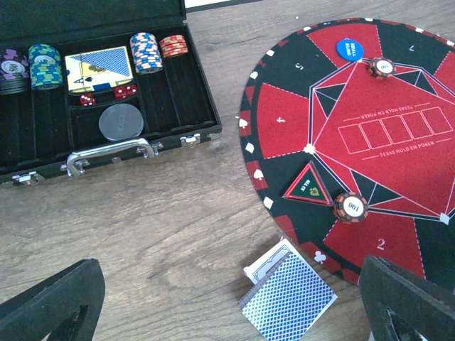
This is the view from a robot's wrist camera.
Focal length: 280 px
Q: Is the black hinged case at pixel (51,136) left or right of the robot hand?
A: Left
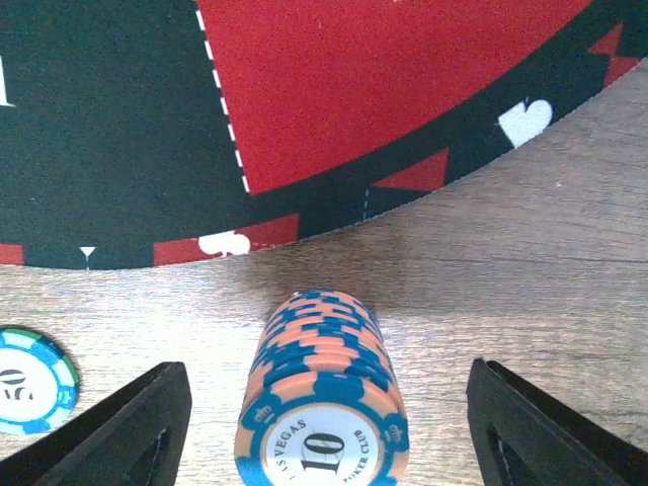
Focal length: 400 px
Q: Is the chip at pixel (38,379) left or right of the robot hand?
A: Left
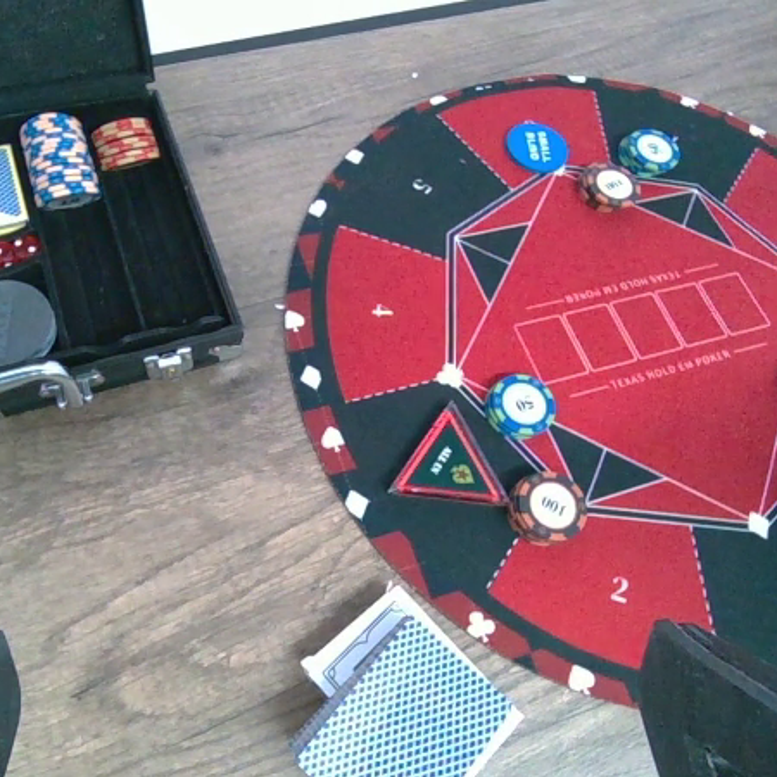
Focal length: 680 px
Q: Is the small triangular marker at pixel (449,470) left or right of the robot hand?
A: Right
